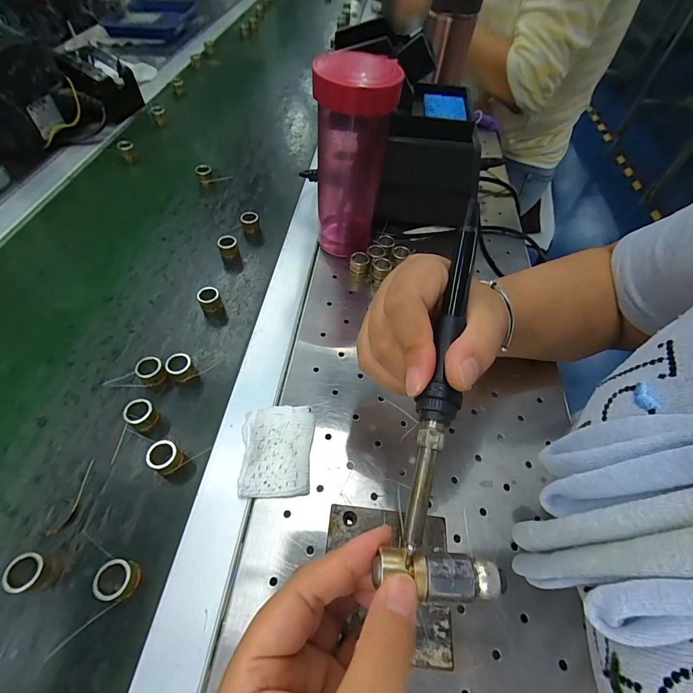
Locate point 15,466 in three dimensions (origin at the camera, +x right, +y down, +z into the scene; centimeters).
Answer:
(-23.9, 8.7, 26.0)

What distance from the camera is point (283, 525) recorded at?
24.3 centimetres

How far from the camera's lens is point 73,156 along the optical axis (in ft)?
1.722

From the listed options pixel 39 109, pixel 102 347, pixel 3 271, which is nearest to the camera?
pixel 102 347

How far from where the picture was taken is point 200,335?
0.336 metres

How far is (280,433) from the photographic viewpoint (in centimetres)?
27.4

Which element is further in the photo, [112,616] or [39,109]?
[39,109]

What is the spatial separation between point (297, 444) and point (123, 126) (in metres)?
0.607

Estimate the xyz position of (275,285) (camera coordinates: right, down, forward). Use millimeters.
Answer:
(-74, -63, 372)

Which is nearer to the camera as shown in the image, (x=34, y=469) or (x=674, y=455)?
(x=674, y=455)

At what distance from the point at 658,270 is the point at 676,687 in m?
0.236

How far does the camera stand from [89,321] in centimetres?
33.8

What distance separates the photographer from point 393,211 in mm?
423

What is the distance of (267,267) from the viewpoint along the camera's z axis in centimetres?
39.7

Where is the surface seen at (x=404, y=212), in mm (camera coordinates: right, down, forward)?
(68, -157, 425)

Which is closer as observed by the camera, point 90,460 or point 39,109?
point 90,460

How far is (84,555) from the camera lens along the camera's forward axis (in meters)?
0.231

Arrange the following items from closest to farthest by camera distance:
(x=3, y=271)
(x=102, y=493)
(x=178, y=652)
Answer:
(x=178, y=652)
(x=102, y=493)
(x=3, y=271)

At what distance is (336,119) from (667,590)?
34.6 centimetres

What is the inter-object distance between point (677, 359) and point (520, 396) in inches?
6.07

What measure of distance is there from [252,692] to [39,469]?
232 millimetres

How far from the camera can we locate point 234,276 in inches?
15.16

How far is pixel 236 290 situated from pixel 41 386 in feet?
0.595
